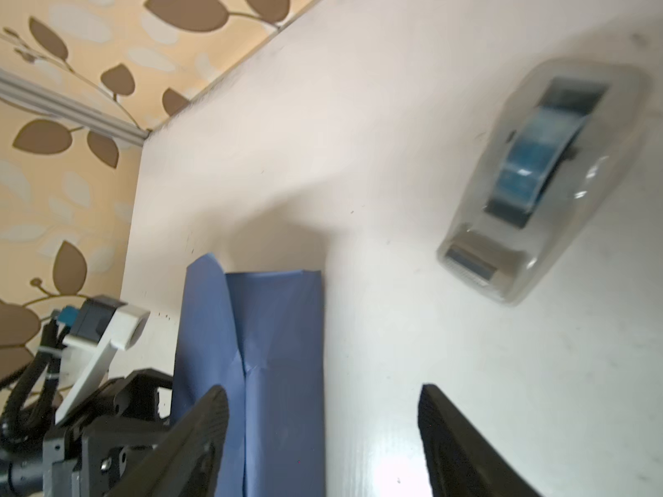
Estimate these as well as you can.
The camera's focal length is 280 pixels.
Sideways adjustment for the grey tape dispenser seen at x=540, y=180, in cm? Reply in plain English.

Taken left-right from the claw, the grey tape dispenser seen at x=540, y=180 is located 10 centimeters right.

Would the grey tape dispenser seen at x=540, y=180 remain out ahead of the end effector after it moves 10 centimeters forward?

No

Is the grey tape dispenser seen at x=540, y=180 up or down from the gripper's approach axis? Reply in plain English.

For pointing at the grey tape dispenser seen at x=540, y=180, the required vertical shift in the tool frame is up.

